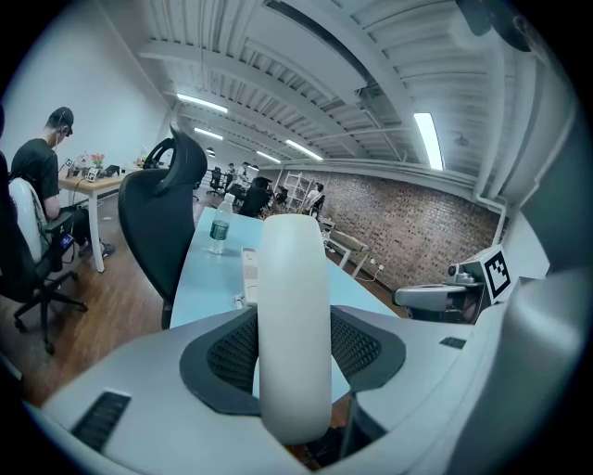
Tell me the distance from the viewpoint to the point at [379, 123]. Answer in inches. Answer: 68.7 in.
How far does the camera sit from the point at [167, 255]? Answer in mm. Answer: 277 mm.
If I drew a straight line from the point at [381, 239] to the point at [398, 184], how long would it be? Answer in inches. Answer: 59.8 in.
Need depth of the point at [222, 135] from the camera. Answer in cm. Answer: 372.2 cm.
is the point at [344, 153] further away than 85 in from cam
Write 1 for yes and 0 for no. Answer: 1
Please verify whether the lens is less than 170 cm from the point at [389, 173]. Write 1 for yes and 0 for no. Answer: 0
